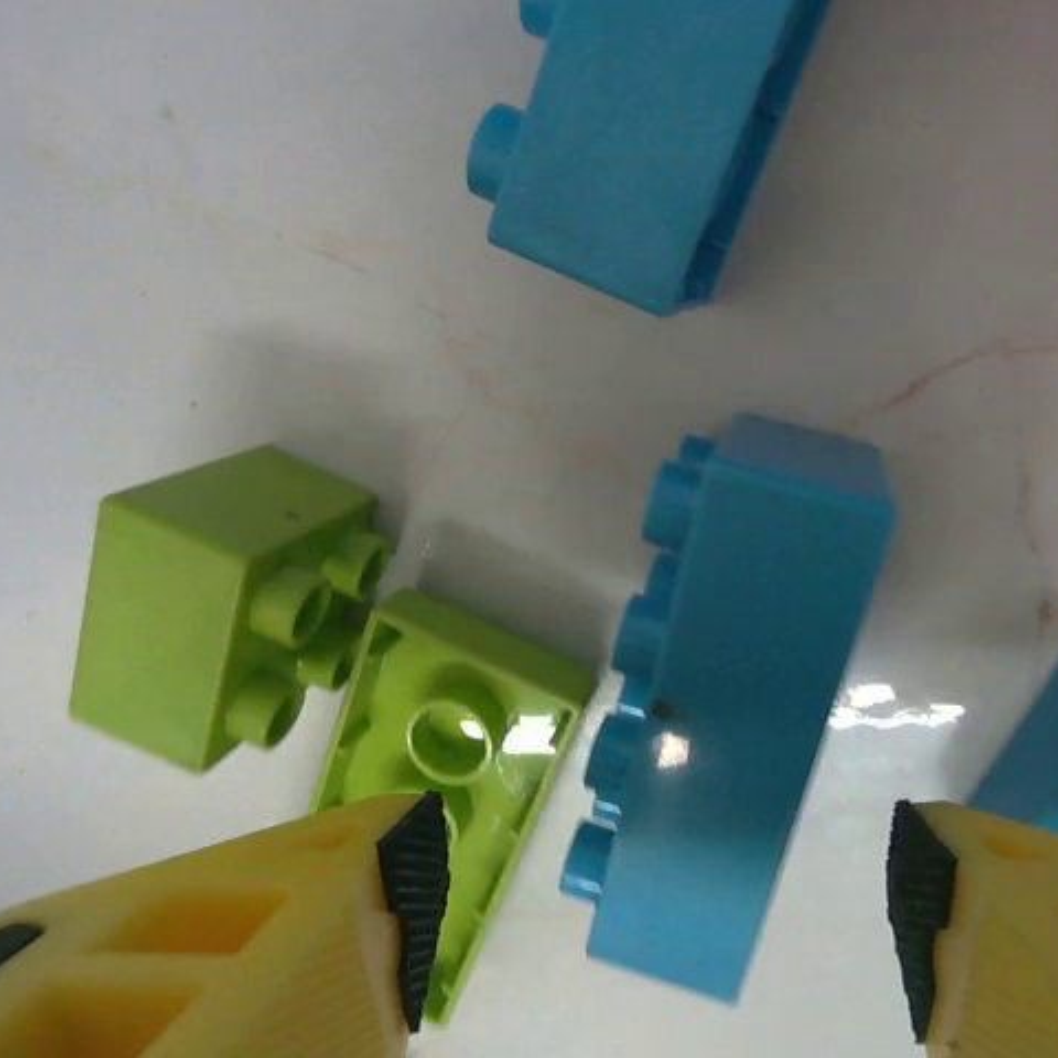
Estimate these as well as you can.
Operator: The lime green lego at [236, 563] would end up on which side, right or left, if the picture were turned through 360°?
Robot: left
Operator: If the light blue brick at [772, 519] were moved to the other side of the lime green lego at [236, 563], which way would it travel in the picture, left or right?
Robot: left
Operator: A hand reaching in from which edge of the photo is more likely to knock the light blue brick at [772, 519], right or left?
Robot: right
